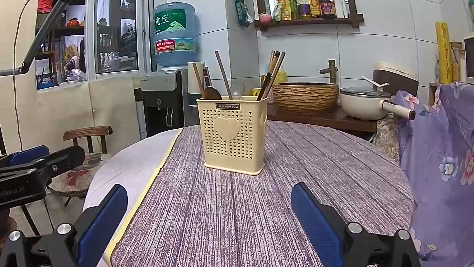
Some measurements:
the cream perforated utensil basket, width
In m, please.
about 0.135 m
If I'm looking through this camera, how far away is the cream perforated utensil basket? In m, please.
about 0.403 m
